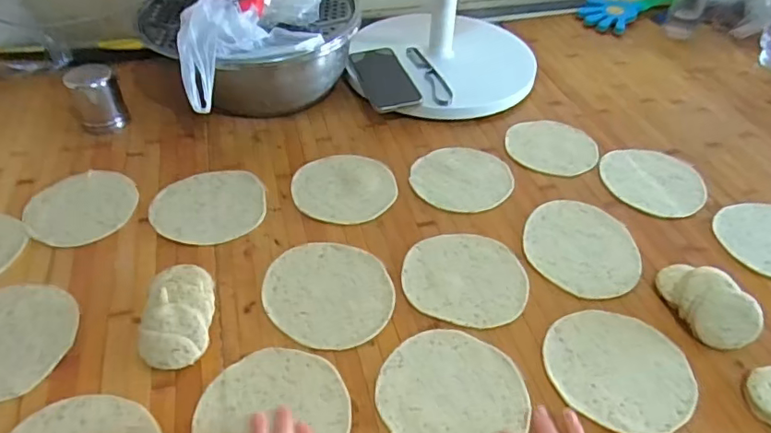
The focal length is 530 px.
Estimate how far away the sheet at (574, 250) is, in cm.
62.4
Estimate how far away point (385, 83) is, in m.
0.824
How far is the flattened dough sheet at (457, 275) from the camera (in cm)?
58.6
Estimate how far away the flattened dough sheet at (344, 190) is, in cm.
68.8
